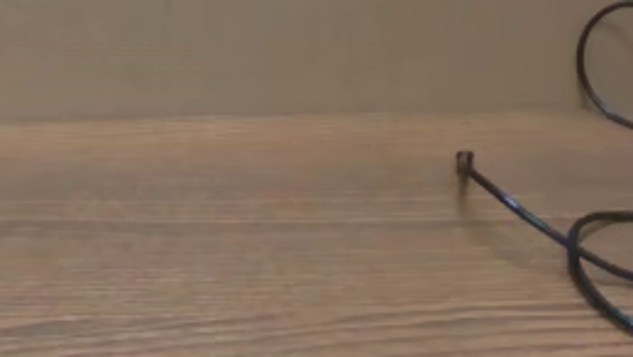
Guess how far the point at 331,33 is from the lens.
61.8 centimeters
Guess how far the point at 428,221 is from the lens.
50.1 centimeters
Guess how far the point at 504,201 is from the lens.
49.8 centimeters
Guess how far the point at 531,265 is from the lens.
46.2 centimeters
Guess how far the point at 79,8 is from the lens.
57.8 centimeters
Guess how far the point at 570,341 is from the lens.
40.7 centimeters
